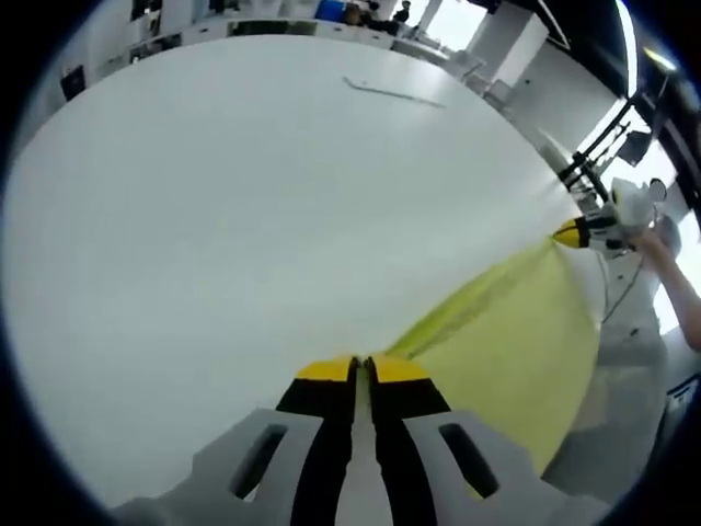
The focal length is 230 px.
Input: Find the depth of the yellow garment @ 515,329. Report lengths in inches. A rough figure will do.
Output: Roughly 7 inches.
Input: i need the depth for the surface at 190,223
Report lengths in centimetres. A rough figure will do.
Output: It's roughly 13 centimetres from the lens.
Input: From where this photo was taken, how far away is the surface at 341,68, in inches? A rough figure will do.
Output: I'd estimate 15 inches.
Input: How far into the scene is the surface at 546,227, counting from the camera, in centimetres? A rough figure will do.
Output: It's 30 centimetres away.
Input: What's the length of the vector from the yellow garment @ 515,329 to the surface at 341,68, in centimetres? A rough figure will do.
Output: It comes to 54 centimetres.
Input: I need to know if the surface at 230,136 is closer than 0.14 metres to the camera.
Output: no
